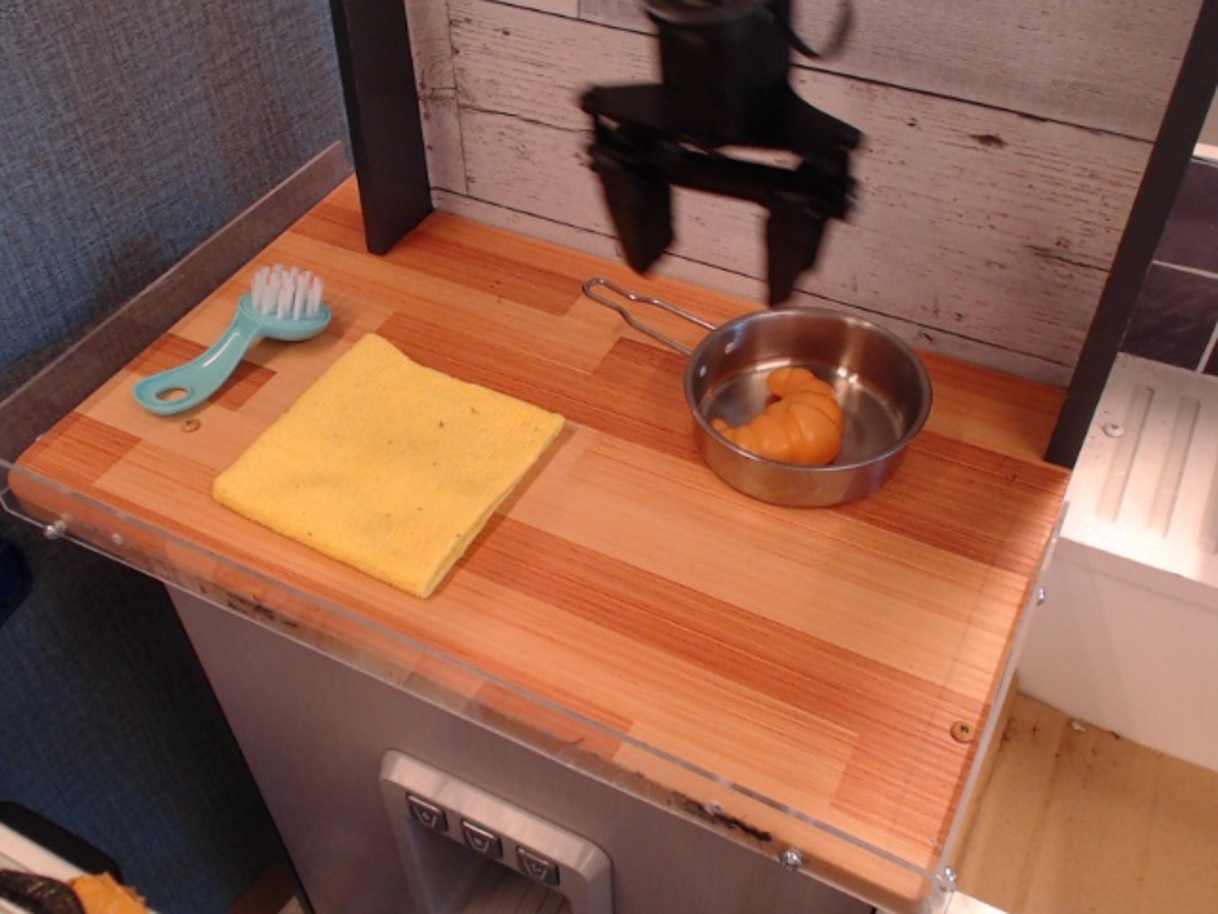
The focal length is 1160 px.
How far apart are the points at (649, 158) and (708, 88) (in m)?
0.05
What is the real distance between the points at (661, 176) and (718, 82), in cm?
5.3
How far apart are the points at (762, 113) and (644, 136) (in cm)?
4.8
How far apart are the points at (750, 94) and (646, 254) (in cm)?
8.1
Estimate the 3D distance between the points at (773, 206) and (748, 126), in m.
0.03
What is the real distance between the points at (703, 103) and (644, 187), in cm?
5.1
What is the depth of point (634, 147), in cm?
41.0
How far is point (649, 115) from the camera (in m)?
0.39
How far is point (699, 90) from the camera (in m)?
0.37
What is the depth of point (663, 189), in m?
0.43
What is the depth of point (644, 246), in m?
0.43
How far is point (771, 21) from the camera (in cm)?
37.2
